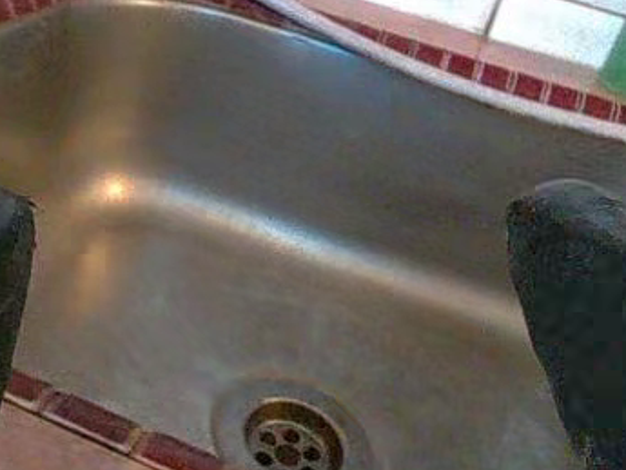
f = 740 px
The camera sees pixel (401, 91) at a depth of 41.8 cm.
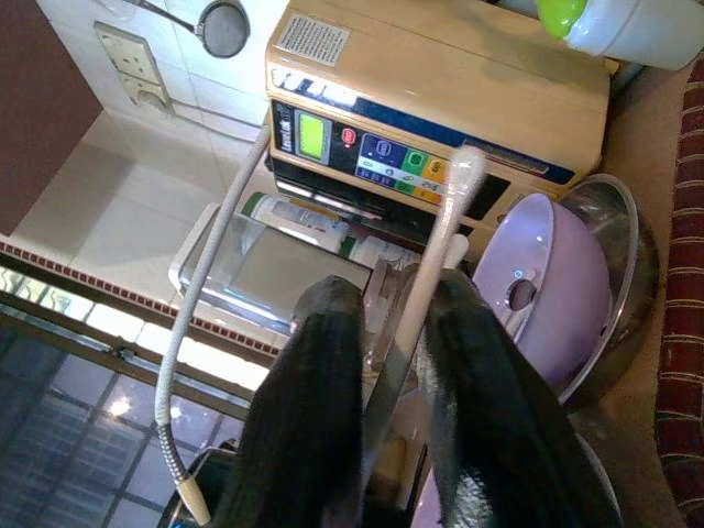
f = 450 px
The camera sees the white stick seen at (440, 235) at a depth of 8.7 cm.
